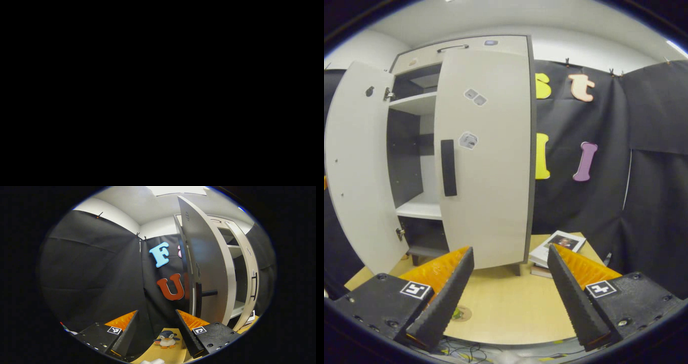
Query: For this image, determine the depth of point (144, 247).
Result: 0.983 m
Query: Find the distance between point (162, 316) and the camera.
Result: 0.878 m
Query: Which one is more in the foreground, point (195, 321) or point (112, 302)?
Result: point (195, 321)
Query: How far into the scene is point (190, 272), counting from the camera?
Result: 0.302 m
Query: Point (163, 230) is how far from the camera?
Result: 1.173 m
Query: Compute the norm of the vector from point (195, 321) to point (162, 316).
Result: 0.940 m
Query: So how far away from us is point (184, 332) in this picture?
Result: 0.075 m
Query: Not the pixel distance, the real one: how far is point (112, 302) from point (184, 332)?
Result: 0.645 m
